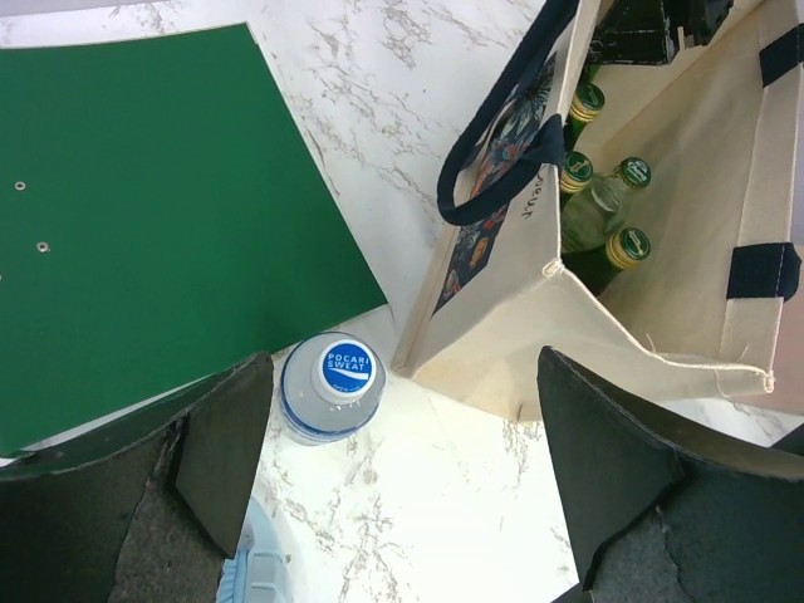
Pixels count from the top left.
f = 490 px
Q1. Is the gap between the fingertips and the bag at column 666, row 302 smaller than 10 centimetres?
A1. No.

Q2. For alignment with the Pocari Sweat bottle at column 329, row 383, would you move the gripper left or right? Answer in a sentence.
A2. Horizontally, the Pocari Sweat bottle at column 329, row 383 is offset from the gripper to the left.

Q3. how far do the fingers have to go forward to get to the Pocari Sweat bottle at column 329, row 383
A rough figure will do. Answer in a sentence.
A3. The gripper's remaining advance to be level with the Pocari Sweat bottle at column 329, row 383 is 4 centimetres.

